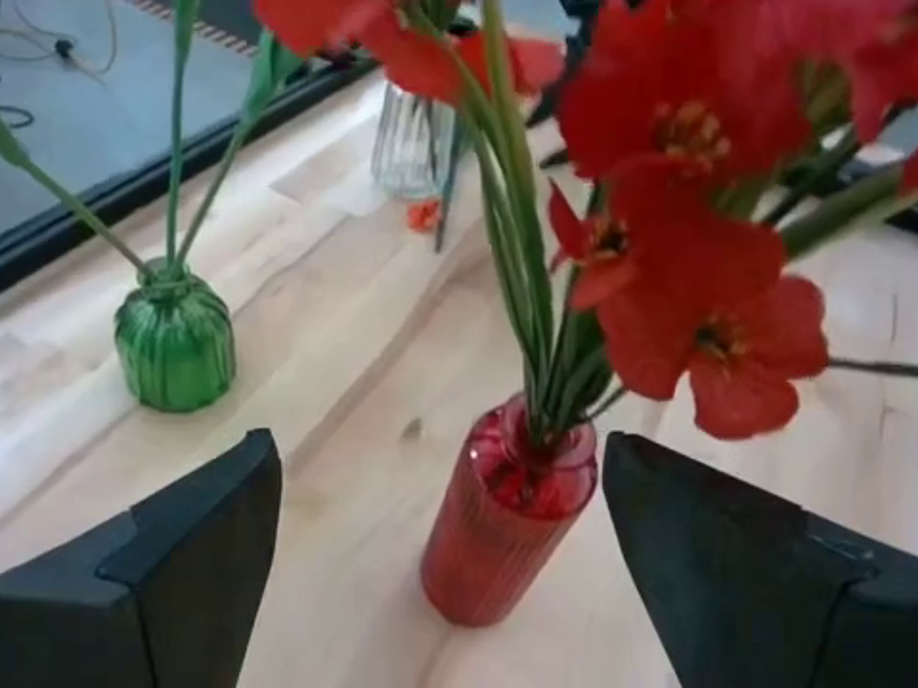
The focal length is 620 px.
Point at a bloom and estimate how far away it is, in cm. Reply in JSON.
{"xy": [748, 343], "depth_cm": 10.1}
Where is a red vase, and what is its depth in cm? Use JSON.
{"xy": [519, 495], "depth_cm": 22.3}
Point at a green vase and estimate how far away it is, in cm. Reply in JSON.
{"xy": [174, 318], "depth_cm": 33.2}
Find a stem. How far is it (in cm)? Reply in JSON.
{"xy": [85, 213], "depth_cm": 27.4}
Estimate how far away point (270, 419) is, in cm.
36.3
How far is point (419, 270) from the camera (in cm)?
46.6
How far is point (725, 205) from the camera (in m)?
0.091
